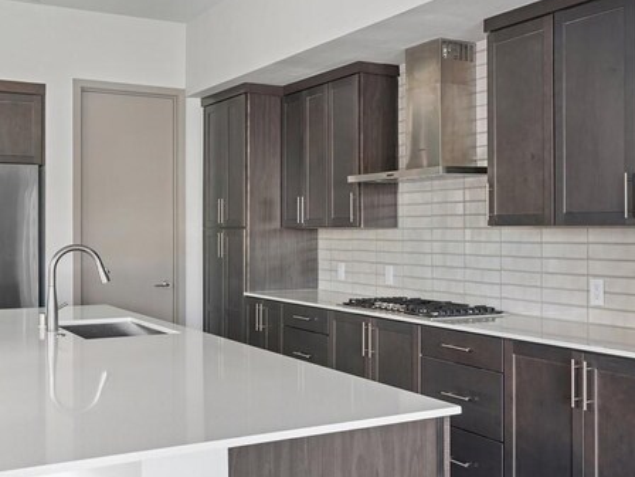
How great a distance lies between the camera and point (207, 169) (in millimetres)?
6516

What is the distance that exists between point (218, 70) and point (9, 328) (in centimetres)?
282

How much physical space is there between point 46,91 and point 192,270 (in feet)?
5.79

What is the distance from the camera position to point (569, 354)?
3.12 m

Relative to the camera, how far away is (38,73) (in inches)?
236

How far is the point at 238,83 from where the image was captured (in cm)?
582

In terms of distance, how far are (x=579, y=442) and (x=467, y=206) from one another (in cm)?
174

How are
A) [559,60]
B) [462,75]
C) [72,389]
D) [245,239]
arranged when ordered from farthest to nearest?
[245,239], [462,75], [559,60], [72,389]

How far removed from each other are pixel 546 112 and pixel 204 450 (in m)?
2.47

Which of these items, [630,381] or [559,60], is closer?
[630,381]

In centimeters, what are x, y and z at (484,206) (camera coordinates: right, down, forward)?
(91, -17, 439)

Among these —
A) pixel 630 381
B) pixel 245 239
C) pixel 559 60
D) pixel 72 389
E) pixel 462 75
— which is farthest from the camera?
pixel 245 239

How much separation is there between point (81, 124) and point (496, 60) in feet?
11.5

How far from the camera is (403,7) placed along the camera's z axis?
151 inches

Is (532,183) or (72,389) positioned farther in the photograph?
(532,183)

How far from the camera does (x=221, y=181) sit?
6249 mm

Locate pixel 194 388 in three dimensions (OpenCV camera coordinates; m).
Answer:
(-0.35, 0.42, 2.28)

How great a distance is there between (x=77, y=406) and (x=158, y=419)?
11.0 inches

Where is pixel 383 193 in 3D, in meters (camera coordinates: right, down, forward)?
(0.42, -0.28, 5.11)

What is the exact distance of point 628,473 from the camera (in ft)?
9.49

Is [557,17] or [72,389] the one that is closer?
[72,389]

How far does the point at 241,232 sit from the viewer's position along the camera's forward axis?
590cm

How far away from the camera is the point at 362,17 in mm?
4136
